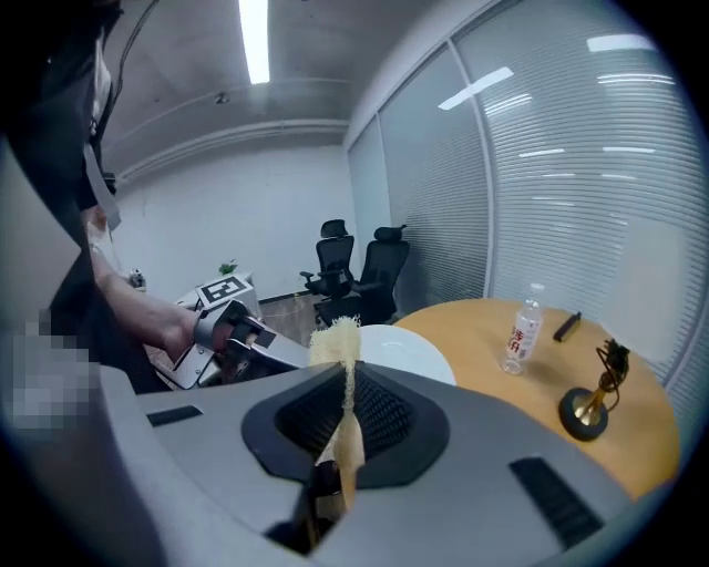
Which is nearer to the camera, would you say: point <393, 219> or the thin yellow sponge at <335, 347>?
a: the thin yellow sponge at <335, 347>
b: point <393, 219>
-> a
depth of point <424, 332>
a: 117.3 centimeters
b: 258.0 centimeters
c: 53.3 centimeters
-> c
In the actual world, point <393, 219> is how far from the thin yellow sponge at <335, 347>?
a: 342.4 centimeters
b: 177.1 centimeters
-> b
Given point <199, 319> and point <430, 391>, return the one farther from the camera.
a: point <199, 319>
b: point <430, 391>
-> a
